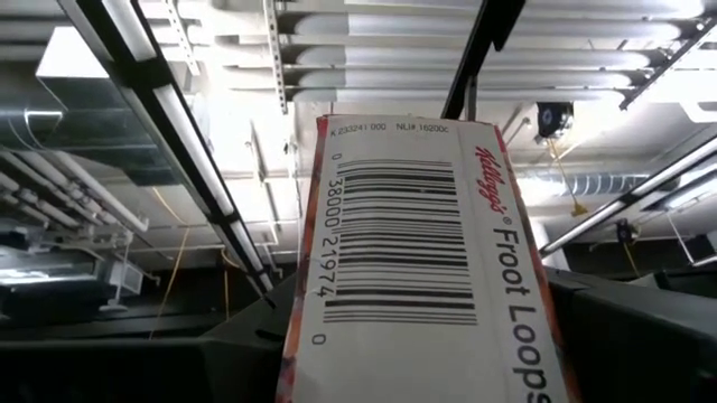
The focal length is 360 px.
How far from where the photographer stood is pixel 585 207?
10.542ft

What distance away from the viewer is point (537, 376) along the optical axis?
71mm

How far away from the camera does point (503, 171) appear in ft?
0.311

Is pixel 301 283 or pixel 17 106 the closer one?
pixel 301 283

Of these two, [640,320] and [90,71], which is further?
[90,71]

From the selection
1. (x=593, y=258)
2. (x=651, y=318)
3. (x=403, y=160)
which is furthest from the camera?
(x=593, y=258)

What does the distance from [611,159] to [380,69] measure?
227.1 centimetres

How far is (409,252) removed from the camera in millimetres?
82

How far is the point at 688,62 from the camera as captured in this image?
200.0 cm

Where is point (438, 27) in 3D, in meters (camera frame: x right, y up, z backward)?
(0.357, 0.825, -1.670)

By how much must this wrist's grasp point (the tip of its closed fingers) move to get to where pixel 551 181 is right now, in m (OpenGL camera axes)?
(1.520, 0.207, -2.791)

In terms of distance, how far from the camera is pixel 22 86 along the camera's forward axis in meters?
1.709

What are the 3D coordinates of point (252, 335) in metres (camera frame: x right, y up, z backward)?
(-0.022, -0.026, -0.072)

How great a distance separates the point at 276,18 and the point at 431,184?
5.591 feet

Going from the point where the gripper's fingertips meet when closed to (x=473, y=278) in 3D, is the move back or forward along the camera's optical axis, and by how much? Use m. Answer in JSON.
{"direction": "back", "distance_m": 0.030}

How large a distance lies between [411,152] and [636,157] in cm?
365.3

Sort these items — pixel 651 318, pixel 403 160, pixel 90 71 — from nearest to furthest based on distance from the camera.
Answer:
1. pixel 651 318
2. pixel 403 160
3. pixel 90 71

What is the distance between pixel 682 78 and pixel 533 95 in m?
0.875

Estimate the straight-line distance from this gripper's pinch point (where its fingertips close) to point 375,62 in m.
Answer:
1.827

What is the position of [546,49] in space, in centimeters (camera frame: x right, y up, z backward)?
(97.0, 81.7, -188.7)

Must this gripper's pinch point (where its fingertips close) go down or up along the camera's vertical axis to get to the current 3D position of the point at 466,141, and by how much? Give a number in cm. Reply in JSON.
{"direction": "up", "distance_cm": 3.7}

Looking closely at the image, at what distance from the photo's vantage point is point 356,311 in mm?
75

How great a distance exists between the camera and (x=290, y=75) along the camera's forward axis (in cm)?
179.7

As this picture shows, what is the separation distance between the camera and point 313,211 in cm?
8.6

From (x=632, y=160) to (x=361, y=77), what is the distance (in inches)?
100.01

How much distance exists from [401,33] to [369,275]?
179.5cm

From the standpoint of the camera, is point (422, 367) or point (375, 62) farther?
point (375, 62)
